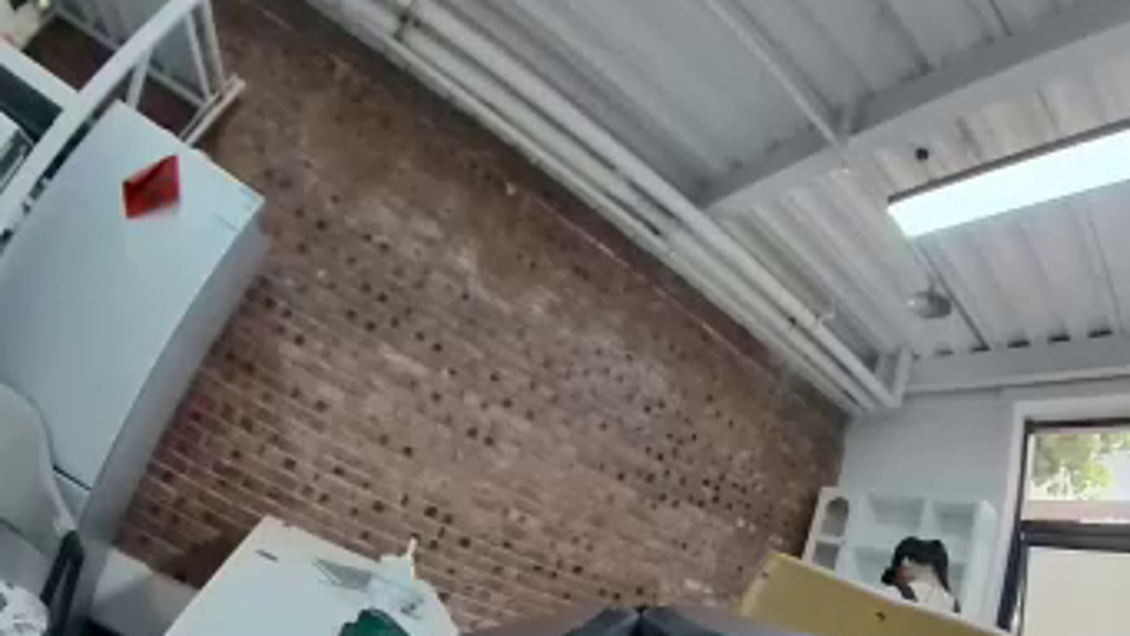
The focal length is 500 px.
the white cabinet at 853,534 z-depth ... 2772 millimetres.
